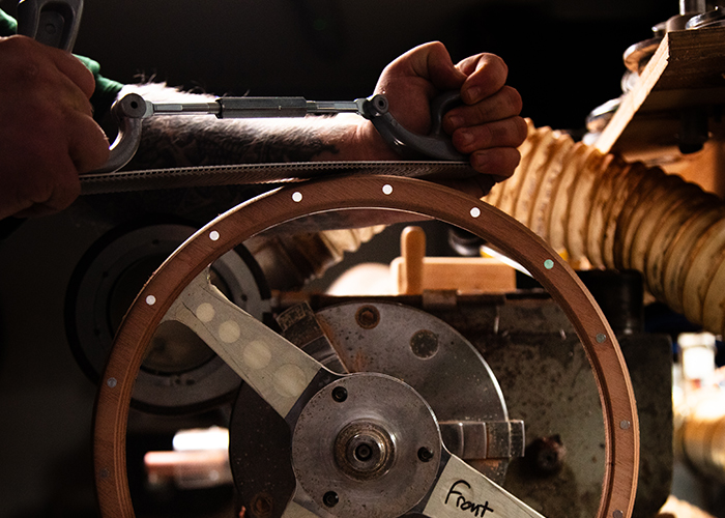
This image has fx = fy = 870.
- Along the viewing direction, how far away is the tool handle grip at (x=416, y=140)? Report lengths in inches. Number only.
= 24.2
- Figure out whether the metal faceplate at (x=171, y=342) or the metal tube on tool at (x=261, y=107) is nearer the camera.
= metal tube on tool
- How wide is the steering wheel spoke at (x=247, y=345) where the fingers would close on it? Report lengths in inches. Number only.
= 1.4
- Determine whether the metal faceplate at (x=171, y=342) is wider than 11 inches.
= No.
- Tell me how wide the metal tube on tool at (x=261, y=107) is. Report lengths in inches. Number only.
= 0.5
